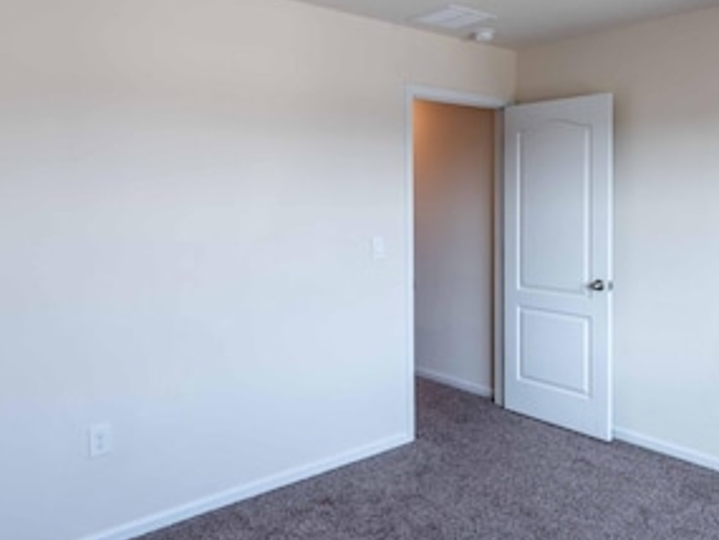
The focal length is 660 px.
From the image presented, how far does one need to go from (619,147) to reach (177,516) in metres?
2.88

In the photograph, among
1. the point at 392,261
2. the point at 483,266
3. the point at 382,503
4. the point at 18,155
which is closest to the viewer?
the point at 18,155

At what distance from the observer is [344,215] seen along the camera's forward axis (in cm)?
354

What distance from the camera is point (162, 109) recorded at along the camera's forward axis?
2922mm

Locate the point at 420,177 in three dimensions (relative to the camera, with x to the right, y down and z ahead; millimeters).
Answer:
(502, -729, 5069)

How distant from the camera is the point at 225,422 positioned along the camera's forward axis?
3.24 metres

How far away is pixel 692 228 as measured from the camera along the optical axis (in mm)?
3246

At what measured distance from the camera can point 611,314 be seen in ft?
12.0

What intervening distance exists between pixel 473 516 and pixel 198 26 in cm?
248

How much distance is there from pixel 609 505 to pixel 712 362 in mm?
934

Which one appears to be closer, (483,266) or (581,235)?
(581,235)

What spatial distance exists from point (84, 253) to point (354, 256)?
1.32 metres

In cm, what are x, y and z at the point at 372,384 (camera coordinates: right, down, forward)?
(10, 61, 374)

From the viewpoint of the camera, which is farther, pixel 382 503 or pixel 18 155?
pixel 382 503

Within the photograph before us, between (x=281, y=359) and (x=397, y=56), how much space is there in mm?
1747

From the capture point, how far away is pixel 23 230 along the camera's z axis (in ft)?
8.78

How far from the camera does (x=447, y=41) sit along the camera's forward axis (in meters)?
3.83

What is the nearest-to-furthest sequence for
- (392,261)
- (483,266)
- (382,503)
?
(382,503)
(392,261)
(483,266)

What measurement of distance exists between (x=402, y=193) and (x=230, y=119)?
1.07 m

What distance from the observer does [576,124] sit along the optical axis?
366 centimetres

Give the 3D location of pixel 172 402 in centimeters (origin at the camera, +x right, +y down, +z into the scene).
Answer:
(-77, 55, 309)

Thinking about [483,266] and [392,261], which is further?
[483,266]

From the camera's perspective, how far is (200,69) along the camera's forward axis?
9.86ft
